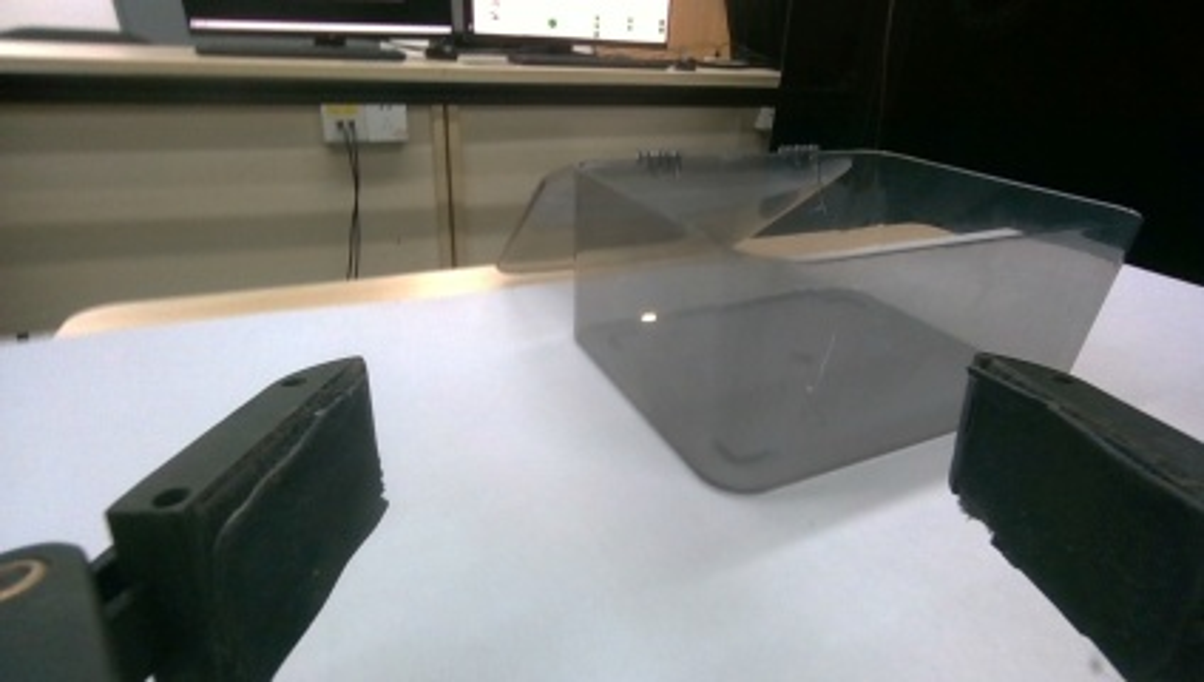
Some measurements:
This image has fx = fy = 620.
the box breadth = 26 cm.
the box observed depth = 23 cm.
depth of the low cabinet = 125 cm.
